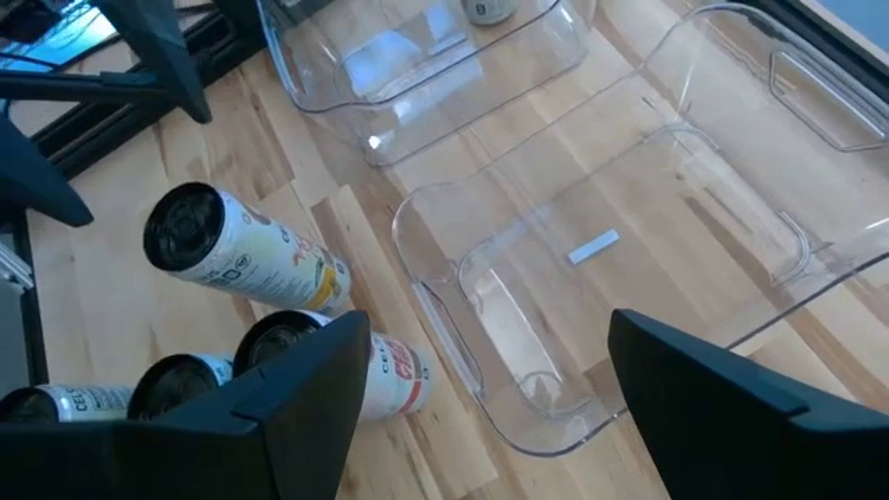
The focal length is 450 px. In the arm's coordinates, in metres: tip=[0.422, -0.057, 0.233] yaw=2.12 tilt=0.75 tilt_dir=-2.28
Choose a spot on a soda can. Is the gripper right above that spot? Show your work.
Soda can: pixel (184, 375)
Going straight down, the gripper lands at: (558, 384)
Offset right in the picture ~ -0.175 m
Offset up in the picture ~ -0.003 m
Picture right, in the arm's axes = (cos(yaw), sin(yaw)) = (cos(2.12), sin(2.12)) = (-0.522, 0.853)
Picture up, in the arm's axes = (-sin(yaw), cos(yaw)) = (-0.853, -0.522)
Move = offset right * picture right + offset up * picture up = -0.175 * (-0.522, 0.853) + (-0.003) * (-0.853, -0.522) = (0.094, -0.148) m
Goal = tip + move = (0.422, -0.057) + (0.094, -0.148) = (0.516, -0.205) m
Distance to move = sqrt(0.094**2 + (-0.148)**2) = 0.175 m
Lined up (within 0.02 m)? 0.175 >= 0.02, so no
